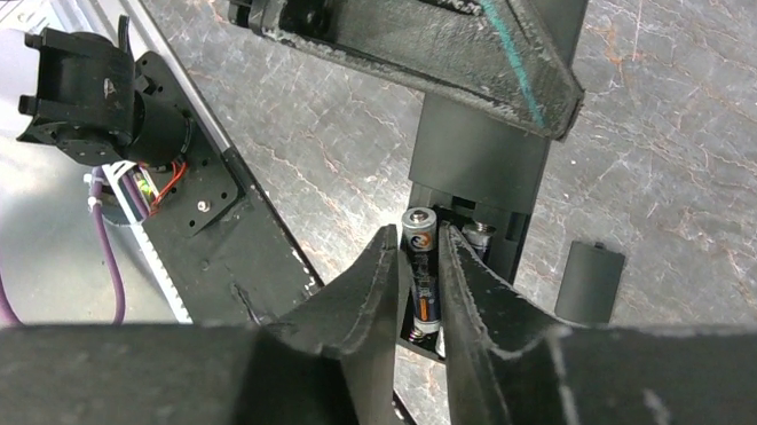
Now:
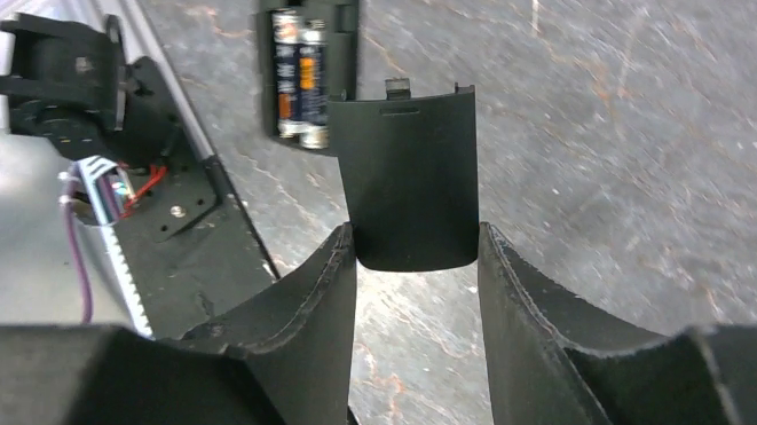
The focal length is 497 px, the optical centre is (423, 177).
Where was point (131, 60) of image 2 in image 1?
[137, 56]
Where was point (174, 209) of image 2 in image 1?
[200, 204]
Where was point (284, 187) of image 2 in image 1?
[304, 174]
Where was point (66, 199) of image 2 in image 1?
[94, 201]
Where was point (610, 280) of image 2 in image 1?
[632, 246]
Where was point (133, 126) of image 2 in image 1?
[148, 128]
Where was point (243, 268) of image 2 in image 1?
[273, 257]
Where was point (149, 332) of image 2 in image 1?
[190, 323]
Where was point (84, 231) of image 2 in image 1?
[115, 231]
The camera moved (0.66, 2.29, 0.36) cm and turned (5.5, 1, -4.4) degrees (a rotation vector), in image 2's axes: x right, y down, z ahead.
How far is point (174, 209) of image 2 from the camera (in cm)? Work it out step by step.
In image 1: (200, 204)
Lens distortion: small
With the camera's turn undone = (200, 204) rotated by (-5.5, -1, 4.4) degrees = (184, 235)
Disparity in y = 235 - 209 = 26 px
Pixels from centre = 235 - 177 = 58 px
Depth = (focal length × move down - pixels from centre × move ahead) / disparity = (497 × 2.29 - 58 × 0.36) / 26 = (1138.13 - 20.88) / 26 = 1117.25 / 26 = 43.0 cm
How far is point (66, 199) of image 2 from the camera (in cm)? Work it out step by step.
In image 1: (94, 201)
Lens distortion: small
With the camera's turn undone = (94, 201) rotated by (-5.5, -1, 4.4) degrees = (76, 223)
Disparity in y = 223 - 199 = 24 px
Pixels from centre = 223 - 177 = 46 px
Depth = (focal length × move down - pixels from centre × move ahead) / disparity = (497 × 2.29 - 46 × 0.36) / 24 = (1138.13 - 16.56) / 24 = 1121.57 / 24 = 46.7 cm
